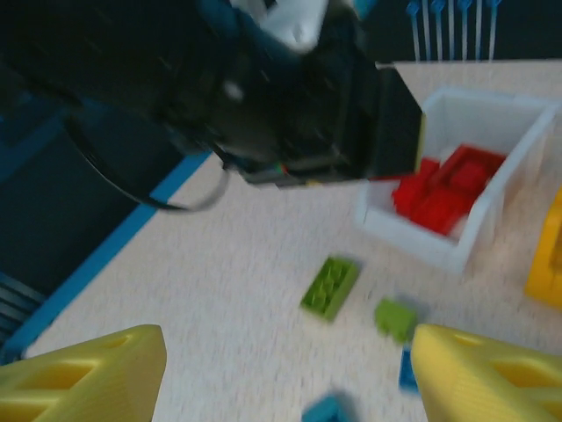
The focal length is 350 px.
Operator: Is the gripper to the right or left of the white bin at 514,125 in the image?
Robot: left
Operator: Suppose the gripper doesn't move. Would the green brick at 322,301 need to move left to come in line with it? Return a boolean.
Robot: true
Operator: Say the robot moves its gripper 20 centimeters forward in the direction it's pointing. Would the fingertips end up past where they'd be level with the white bin at 514,125? Return a boolean.
Robot: false
Operator: To get to the green brick at 322,301, does the white bin at 514,125 need to travel up or down in the frame?
Robot: down
